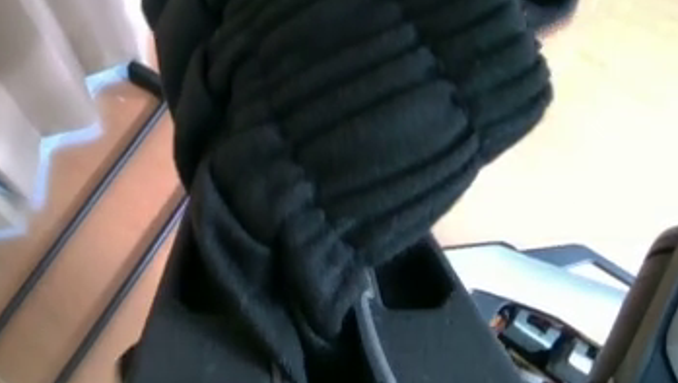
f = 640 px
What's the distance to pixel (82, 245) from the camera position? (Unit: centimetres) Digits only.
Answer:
125.6
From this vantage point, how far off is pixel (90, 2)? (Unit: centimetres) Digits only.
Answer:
112.8
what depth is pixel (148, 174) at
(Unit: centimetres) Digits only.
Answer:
132.4
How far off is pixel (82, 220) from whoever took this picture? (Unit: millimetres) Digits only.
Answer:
1272
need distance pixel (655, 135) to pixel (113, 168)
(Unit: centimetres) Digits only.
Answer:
117.9
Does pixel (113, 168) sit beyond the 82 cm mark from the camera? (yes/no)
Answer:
Yes
